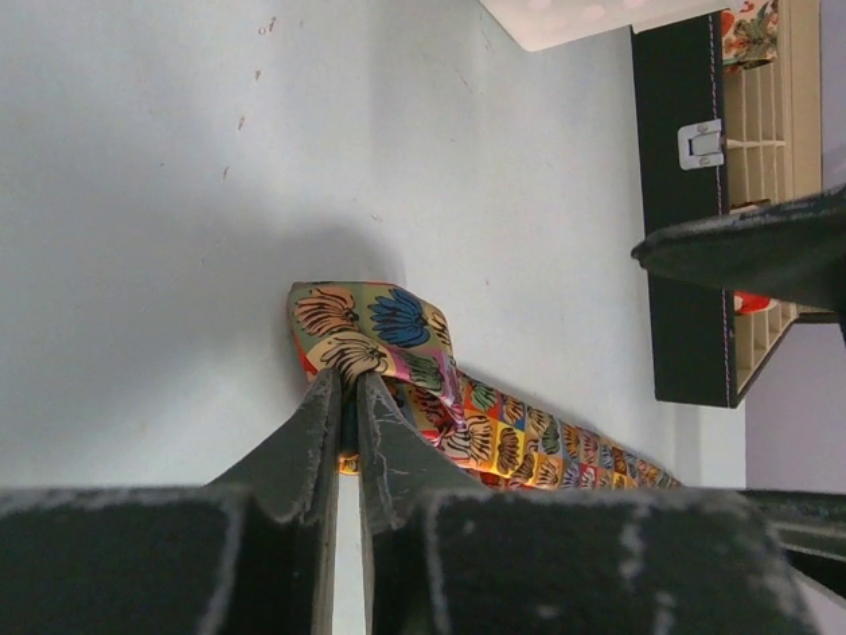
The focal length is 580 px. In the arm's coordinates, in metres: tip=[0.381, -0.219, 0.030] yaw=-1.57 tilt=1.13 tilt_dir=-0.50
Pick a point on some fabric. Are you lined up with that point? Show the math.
Fabric: pixel (747, 26)
Where the gripper would land if it went straight down: (348, 382)
Gap right in the image: about 0.291 m
Gap up in the image: about 0.193 m
Image right, in the arm's axes = (cos(yaw), sin(yaw)) = (cos(-1.57), sin(-1.57)) = (0.001, -1.000)
Image up, in the arm's axes = (-sin(yaw), cos(yaw)) = (1.000, 0.001)
Move = gap right * image right + gap up * image up = 0.291 * (0.001, -1.000) + 0.193 * (1.000, 0.001) = (0.193, -0.291) m
Goal = tip + move = (0.381, -0.219) + (0.193, -0.291) = (0.574, -0.510) m
Distance to move = sqrt(0.193^2 + (-0.291)^2) = 0.349 m
Lined up (within 0.02 m)? 0.349 >= 0.02, so no
